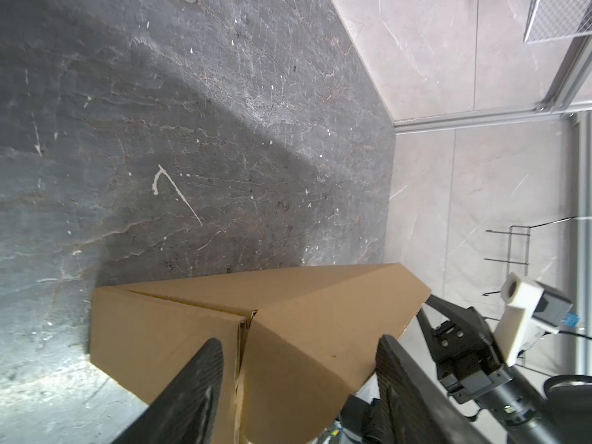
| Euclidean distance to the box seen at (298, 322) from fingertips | 0.024m |
